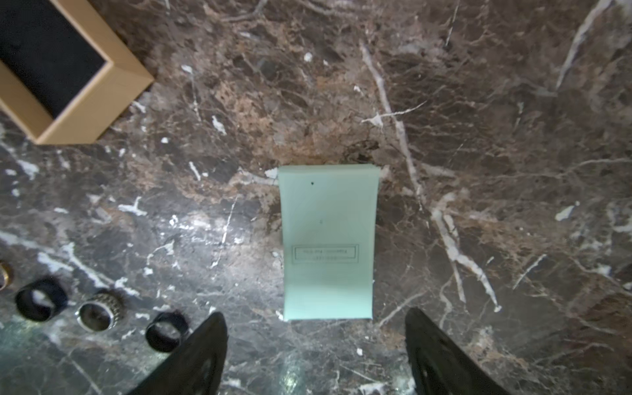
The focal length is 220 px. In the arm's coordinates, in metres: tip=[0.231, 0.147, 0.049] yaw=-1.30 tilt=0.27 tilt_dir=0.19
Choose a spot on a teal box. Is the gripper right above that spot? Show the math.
Teal box: pixel (328, 195)
Going straight down, the gripper lands at: (315, 288)
Offset right in the image ≈ 0.007 m
Offset up in the image ≈ 0.048 m
Image right, in the arm's axes = (cos(yaw), sin(yaw)) = (cos(-1.30), sin(-1.30)) = (0.267, -0.964)
Image up, in the arm's axes = (-sin(yaw), cos(yaw)) = (0.964, 0.267)
Move = offset right · image right + offset up · image up = 0.007 · (0.267, -0.964) + 0.048 · (0.964, 0.267) = (0.048, 0.006) m
Goal = tip + move = (0.231, 0.147) + (0.048, 0.006) = (0.279, 0.153) m
Distance to move = √(0.048² + 0.006²) = 0.048 m
Lined up (within 0.02 m)? 0.048 ≥ 0.02, so no
